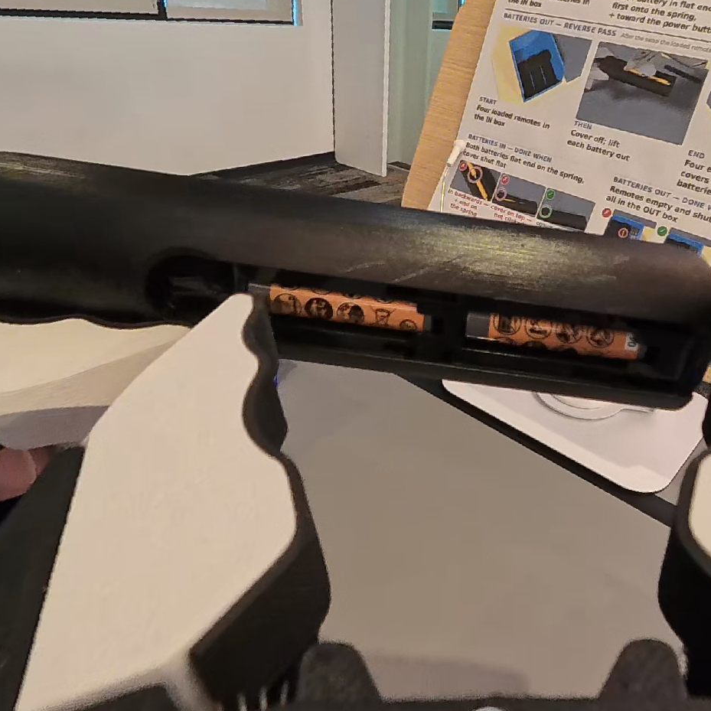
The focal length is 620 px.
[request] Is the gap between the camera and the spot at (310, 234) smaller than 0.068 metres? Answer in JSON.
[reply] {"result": false}
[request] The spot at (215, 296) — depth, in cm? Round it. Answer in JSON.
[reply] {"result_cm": 15}
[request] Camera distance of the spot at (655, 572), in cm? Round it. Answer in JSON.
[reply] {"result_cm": 39}
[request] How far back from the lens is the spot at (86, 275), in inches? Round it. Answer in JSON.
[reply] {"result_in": 6}
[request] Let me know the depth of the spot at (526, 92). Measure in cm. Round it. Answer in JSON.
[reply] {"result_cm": 44}
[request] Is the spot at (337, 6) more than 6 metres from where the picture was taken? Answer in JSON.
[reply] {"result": false}
